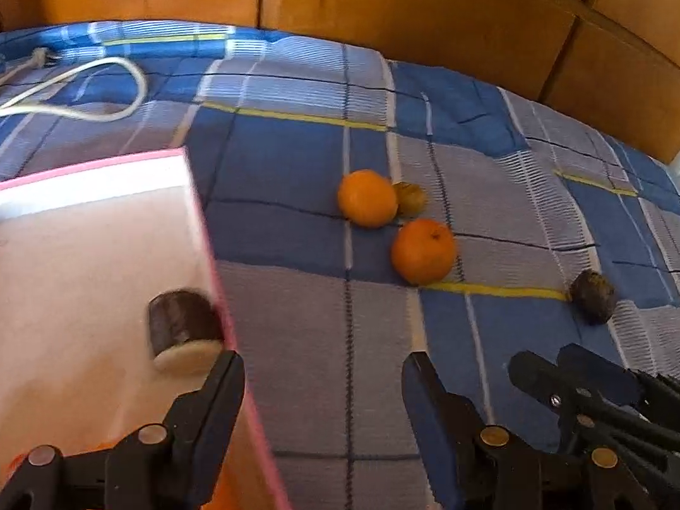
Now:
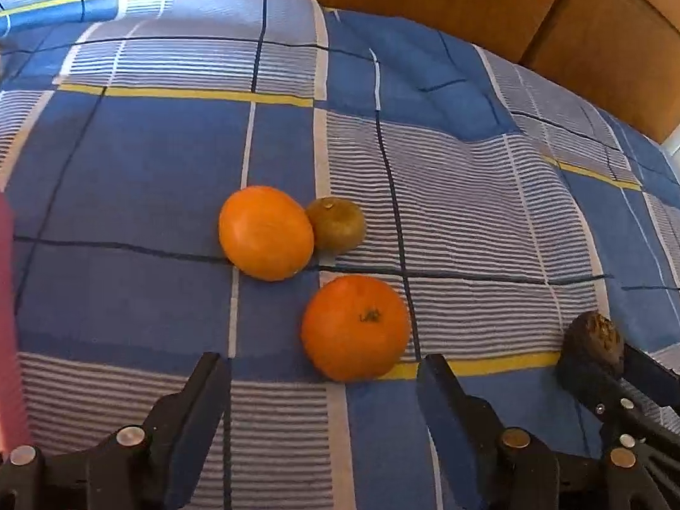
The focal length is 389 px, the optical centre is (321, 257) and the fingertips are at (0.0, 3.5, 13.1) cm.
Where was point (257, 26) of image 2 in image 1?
[341, 72]
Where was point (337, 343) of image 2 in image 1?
[416, 253]
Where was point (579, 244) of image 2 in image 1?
[576, 225]
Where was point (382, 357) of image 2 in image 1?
[442, 264]
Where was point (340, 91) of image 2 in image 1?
[404, 121]
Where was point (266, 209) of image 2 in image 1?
[367, 183]
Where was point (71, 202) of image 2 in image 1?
[228, 177]
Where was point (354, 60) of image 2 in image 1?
[412, 100]
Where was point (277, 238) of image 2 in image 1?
[375, 201]
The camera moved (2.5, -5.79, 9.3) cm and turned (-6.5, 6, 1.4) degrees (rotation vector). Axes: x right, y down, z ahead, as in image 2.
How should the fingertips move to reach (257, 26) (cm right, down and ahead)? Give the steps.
Match in image 1: (341, 72)
Lens distortion: too large to triangulate
Depth by eye ≈ 24.0 cm
Right of the camera ≈ -4.6 cm
Down from the camera ≈ -16.6 cm
Offset = (right, down, depth) − fingertips = (-4.6, -16.6, 24.0) − (0.0, 3.5, 13.1) = (-4.6, -20.1, 10.9) cm
Would the fingertips close on that exact spot? no
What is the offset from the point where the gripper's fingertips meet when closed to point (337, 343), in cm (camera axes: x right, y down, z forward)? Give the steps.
Match in image 1: (416, 253)
Lens distortion: small
With the camera's turn undone = (416, 253) rotated by (6.5, -6, -1.4) degrees = (374, 207)
Disparity in y = 207 − 343 = -136 px
Pixels from centre = 207 − 257 = -50 px
Depth = (focal length × move down − pixels from centre × move ahead) / disparity = (389 × (-5.79) − (-50) × 9.3) / (-136) = (-2252.31 − (-465)) / (-136) = -1787.31 / (-136) = 13.1 cm
Right of the camera = (x − centre x) × depth / focal length = (337 − 321) × 13.1 / 389 = 0.5 cm
Down from the camera = (y − centre y) × depth / focal length = (343 − 257) × 13.1 / 389 = 2.9 cm
Offset = (right, down, depth) − fingertips = (0.5, 2.9, 13.1) − (0.0, 3.5, 13.1) = (0.5, -0.6, 0.0) cm
Would the fingertips close on that exact spot? yes
